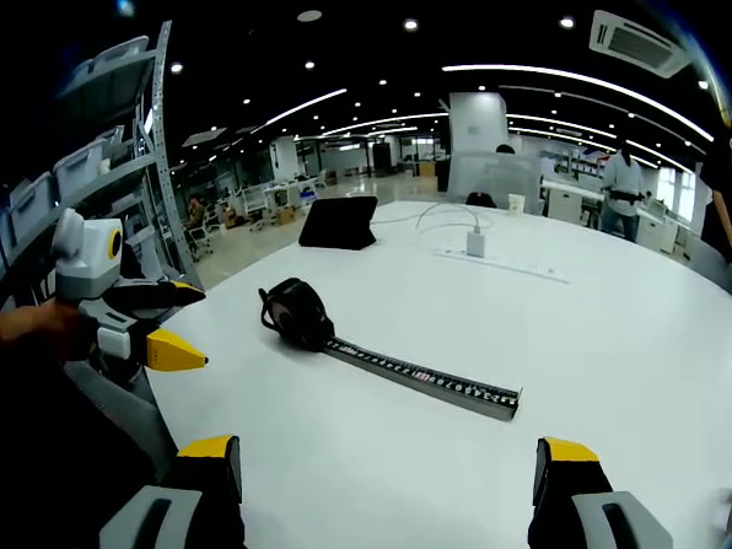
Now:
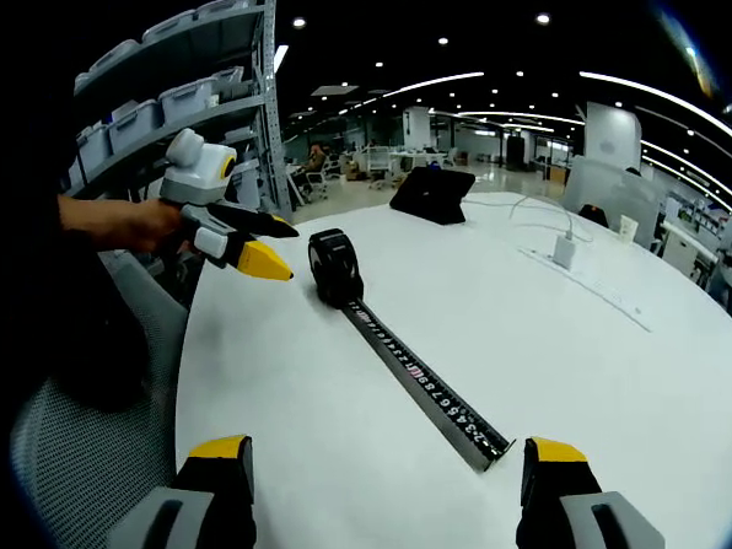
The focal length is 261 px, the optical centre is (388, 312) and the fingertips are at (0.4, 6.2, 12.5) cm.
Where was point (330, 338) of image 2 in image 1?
[326, 379]
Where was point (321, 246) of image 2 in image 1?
[285, 298]
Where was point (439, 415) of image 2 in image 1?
[459, 398]
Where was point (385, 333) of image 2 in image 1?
[376, 357]
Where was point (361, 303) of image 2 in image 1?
[338, 340]
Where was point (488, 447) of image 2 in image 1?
[506, 401]
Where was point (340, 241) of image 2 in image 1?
[303, 288]
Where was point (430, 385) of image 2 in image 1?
[439, 380]
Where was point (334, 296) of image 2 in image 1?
[311, 341]
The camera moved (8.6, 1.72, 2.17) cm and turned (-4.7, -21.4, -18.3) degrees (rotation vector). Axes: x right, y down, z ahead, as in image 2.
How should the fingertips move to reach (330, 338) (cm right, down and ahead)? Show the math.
Same point in image 1: (326, 379)
Lens distortion: small
Corrected for the turn = (326, 379) rotated by (4.7, 21.4, 18.3) degrees = (410, 349)
Shift in x = 410 - 330 = 80 px
Pixels from centre = 410 - 388 = 22 px
Depth = (focal length * move right - pixels from centre * move ahead) / shift = (261 * 8.6 - 22 * 2.17) / 80 = (2244.6 - 47.74) / 80 = 2196.86 / 80 = 27.5 cm
Right of the camera = (x - centre x) * depth / focal length = (330 - 388) * 27.5 / 261 = -6.1 cm
Down from the camera = (y - centre y) * depth / focal length = (338 - 312) * 27.5 / 261 = 2.7 cm
From the fingertips = (right, down, depth) - fingertips = (-6.1, 2.7, 27.5) - (0.4, 6.2, 12.5) = (-6.5, -3.5, 15.0) cm
Between the fingers? no
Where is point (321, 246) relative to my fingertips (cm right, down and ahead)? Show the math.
Same point in image 1: (285, 298)
Lens distortion: small
Corrected for the turn = (285, 298) rotated by (4.7, 21.4, 18.3) degrees = (398, 263)
Shift in x = 398 - 321 = 77 px
Pixels from centre = 398 - 388 = 10 px
Depth = (focal length * move right - pixels from centre * move ahead) / shift = (261 * 8.6 - 10 * 2.17) / 77 = (2244.6 - 21.7) / 77 = 2222.9 / 77 = 28.9 cm
Right of the camera ~ -7.8 cm
Down from the camera ~ -7.7 cm
From the fingertips = (right, down, depth) - fingertips = (-7.8, -7.7, 28.9) - (0.4, 6.2, 12.5) = (-8.2, -13.9, 16.4) cm
Between the fingers? no
